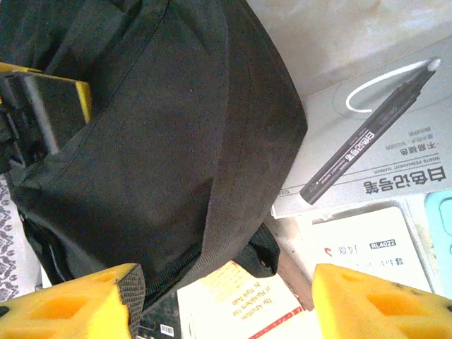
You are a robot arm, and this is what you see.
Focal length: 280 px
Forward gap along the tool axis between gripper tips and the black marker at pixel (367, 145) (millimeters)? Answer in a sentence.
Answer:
Along where the gripper points, the separation between its tips and the black marker at pixel (367, 145) is 103 millimeters.
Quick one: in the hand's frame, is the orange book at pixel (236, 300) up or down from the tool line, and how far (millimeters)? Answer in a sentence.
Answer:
For the arm to point straight at the orange book at pixel (236, 300), its up/down shift in the tool frame is 161 millimeters down.
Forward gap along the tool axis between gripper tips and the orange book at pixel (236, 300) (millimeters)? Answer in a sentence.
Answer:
Along where the gripper points, the separation between its tips and the orange book at pixel (236, 300) is 123 millimeters.
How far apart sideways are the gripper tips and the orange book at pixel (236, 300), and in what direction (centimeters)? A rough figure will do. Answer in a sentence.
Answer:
The left-right offset of the orange book at pixel (236, 300) with respect to the end effector is 1 centimeter right.
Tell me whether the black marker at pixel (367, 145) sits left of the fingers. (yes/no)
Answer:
no
